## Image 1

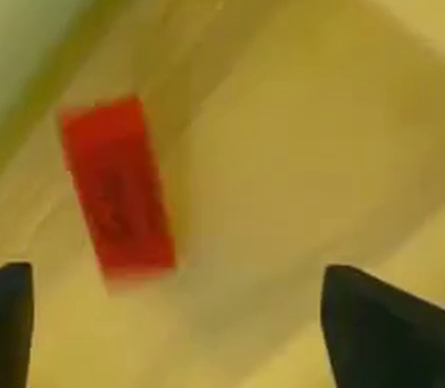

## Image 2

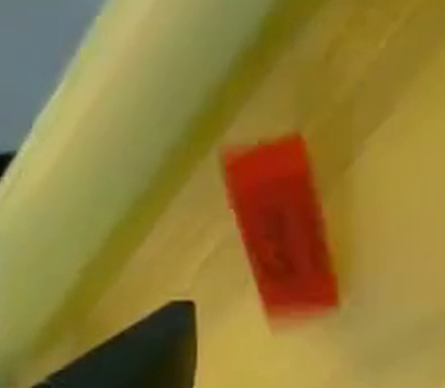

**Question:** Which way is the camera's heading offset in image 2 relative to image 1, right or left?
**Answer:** Left.

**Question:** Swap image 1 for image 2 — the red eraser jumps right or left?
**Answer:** Right.

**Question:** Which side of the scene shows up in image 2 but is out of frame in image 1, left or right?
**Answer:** Left.

